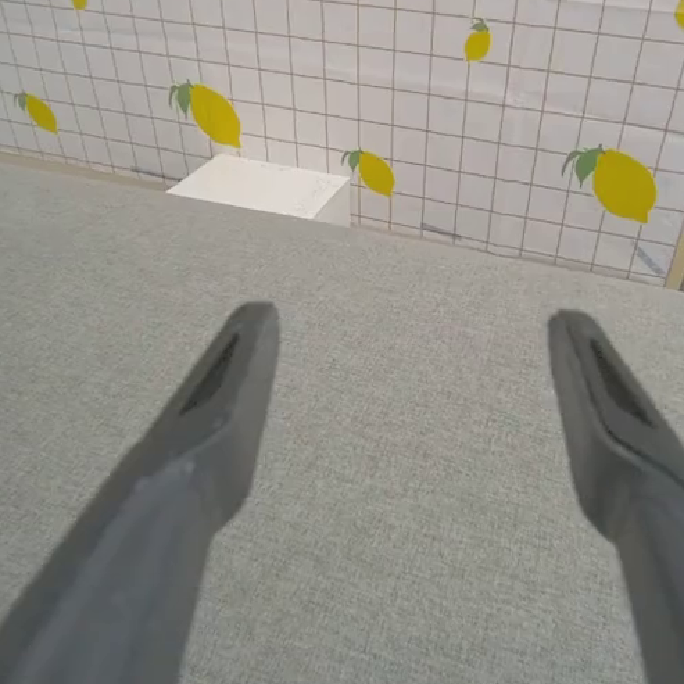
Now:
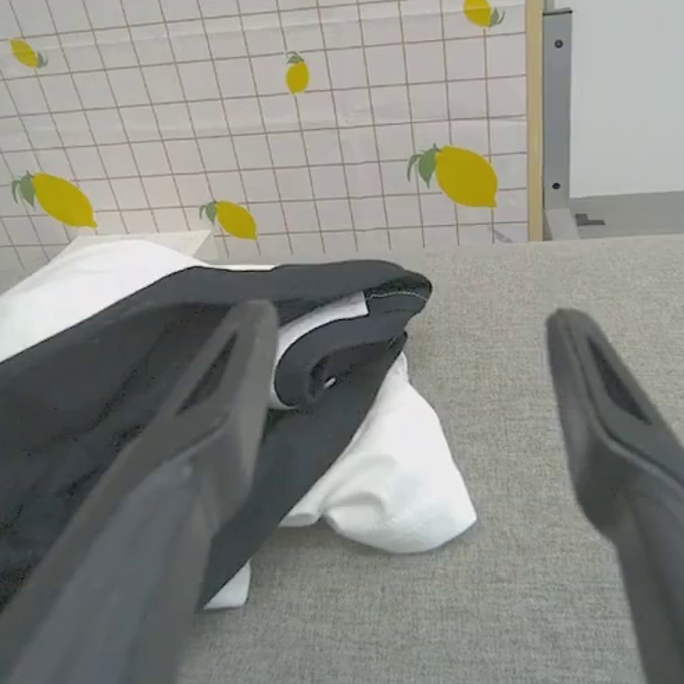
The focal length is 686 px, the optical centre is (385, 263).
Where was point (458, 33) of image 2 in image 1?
[661, 36]
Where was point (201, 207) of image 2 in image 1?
[346, 153]
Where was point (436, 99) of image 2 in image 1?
[616, 98]
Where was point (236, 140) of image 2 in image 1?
[397, 95]
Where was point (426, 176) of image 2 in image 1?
[582, 175]
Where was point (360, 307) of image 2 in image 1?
hidden
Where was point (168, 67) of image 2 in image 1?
[349, 7]
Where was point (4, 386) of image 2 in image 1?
hidden
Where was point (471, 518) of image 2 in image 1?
hidden
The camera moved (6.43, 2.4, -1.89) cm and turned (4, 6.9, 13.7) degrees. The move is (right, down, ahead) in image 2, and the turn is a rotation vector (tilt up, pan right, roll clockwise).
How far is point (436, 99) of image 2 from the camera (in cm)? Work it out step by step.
In image 1: (616, 98)
Lens distortion: small
Corrected for the turn = (616, 98) rotated by (-4, -6.9, -13.7) degrees = (488, 114)
Disparity in x = 488 - 436 = 52 px
Pixels from centre = 488 - 385 = 103 px
Depth = (focal length * move right - pixels from centre * move ahead) / disparity = (686 * 6.43 - 103 * (-1.89)) / 52 = (4410.98 - (-194.67)) / 52 = 4605.65 / 52 = 88.6 cm
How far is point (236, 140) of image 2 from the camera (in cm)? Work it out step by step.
In image 1: (397, 95)
Lens distortion: small
Corrected for the turn = (397, 95) rotated by (-4, -6.9, -13.7) degrees = (281, 155)
Disparity in x = 281 - 236 = 45 px
Pixels from centre = 281 - 385 = -104 px
Depth = (focal length * move right - pixels from centre * move ahead) / disparity = (686 * 6.43 - (-104) * (-1.89)) / 45 = (4410.98 - 196.56) / 45 = 4214.42 / 45 = 93.7 cm
